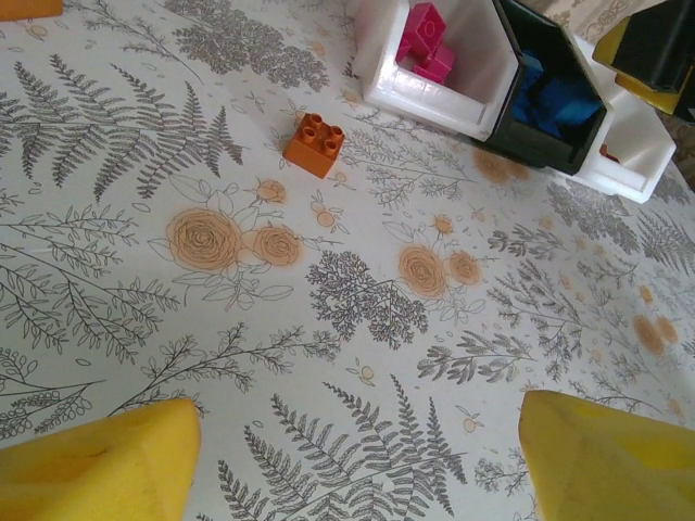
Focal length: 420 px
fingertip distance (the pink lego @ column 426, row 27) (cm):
39.3
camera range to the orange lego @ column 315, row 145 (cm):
28.0
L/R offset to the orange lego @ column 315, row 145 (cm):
2.6 to the left
